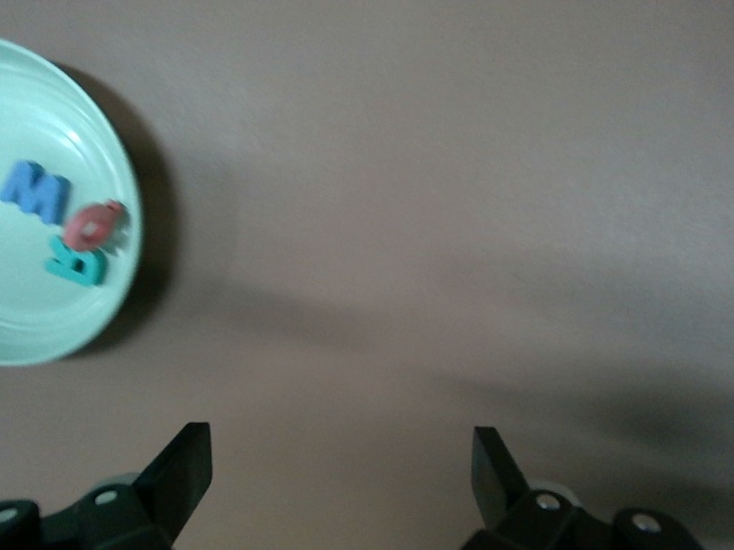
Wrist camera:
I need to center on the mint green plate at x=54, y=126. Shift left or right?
left

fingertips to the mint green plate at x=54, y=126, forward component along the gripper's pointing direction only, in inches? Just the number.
5.0

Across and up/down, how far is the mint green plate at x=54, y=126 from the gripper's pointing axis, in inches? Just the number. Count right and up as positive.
-7.5, 5.9

